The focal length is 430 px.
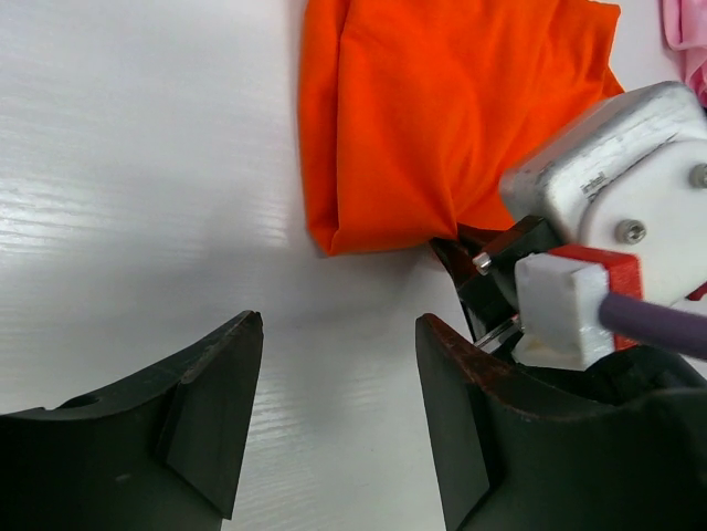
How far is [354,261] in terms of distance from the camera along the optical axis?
0.24 meters

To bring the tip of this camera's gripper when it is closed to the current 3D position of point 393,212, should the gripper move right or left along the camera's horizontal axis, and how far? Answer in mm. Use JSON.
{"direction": "right", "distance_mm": 24}

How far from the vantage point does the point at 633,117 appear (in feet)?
0.29

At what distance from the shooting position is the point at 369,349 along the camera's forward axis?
0.25m

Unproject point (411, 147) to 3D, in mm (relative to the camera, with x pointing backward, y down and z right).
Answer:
(-218, -63, 28)

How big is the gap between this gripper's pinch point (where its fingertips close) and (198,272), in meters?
0.08

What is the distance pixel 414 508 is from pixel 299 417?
0.11 meters

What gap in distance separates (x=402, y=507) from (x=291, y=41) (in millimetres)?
271

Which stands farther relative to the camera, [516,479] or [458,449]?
[458,449]

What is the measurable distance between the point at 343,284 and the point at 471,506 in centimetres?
16.4

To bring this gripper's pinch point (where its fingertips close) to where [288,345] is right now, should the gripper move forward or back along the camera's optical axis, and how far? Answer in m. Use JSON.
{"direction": "forward", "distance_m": 0.070}

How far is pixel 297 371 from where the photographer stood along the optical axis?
8.76 inches

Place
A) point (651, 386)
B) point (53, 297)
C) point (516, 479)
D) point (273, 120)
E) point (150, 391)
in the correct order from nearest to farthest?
point (516, 479) → point (150, 391) → point (651, 386) → point (53, 297) → point (273, 120)

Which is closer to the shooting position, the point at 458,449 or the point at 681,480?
the point at 681,480

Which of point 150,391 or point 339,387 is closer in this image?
point 150,391

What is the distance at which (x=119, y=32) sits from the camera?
17.5 centimetres

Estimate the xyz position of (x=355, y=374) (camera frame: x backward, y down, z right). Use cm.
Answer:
(-24.2, 5.7, -0.1)

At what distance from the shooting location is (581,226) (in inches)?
3.70

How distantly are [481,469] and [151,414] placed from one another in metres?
0.06

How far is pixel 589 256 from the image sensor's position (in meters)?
0.09

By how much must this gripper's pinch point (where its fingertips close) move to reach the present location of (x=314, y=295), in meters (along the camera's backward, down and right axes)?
(-0.078, -0.004, -0.016)

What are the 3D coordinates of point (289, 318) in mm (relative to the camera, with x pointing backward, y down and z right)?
(-220, 23, -34)

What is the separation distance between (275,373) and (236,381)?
10.3cm

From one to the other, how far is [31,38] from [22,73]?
0.01m

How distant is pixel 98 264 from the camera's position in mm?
173

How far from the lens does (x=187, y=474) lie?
0.08 m

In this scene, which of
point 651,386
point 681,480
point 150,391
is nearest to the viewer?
point 681,480
